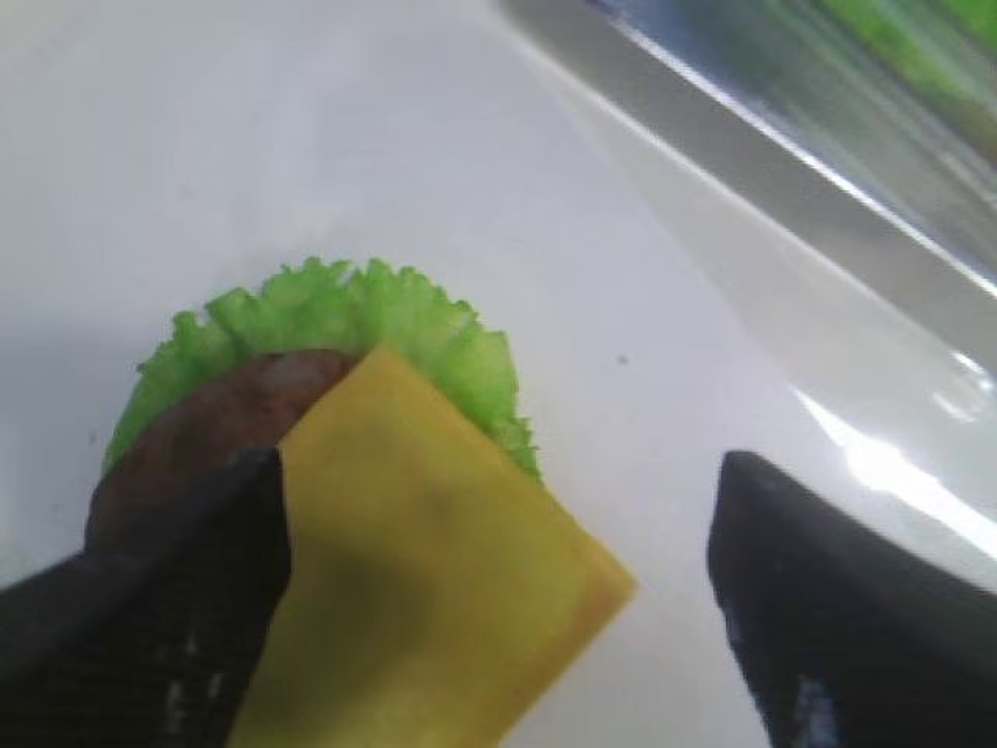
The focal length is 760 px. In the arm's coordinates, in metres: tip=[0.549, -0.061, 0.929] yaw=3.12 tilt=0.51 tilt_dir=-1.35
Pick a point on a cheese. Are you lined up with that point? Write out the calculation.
Cheese: pixel (421, 577)
Going straight down, the gripper lands at: (526, 487)
Offset right in the image ≈ -0.023 m
Offset up in the image ≈ -0.019 m
Image right, in the arm's axes = (cos(yaw), sin(yaw)) = (cos(3.12), sin(3.12)) = (-1.000, 0.022)
Image up, in the arm's axes = (-sin(yaw), cos(yaw)) = (-0.022, -1.000)
Move = offset right * image right + offset up * image up = -0.023 * (-1.000, 0.022) + (-0.019) * (-0.022, -1.000) = (0.023, 0.018) m
New position = tip + move = (0.549, -0.061) + (0.023, 0.018) = (0.572, -0.043) m
Length of the move = sqrt(0.023^2 + 0.018^2) = 0.029 m
Lined up (within 0.02 m)? 0.029 >= 0.02, so no
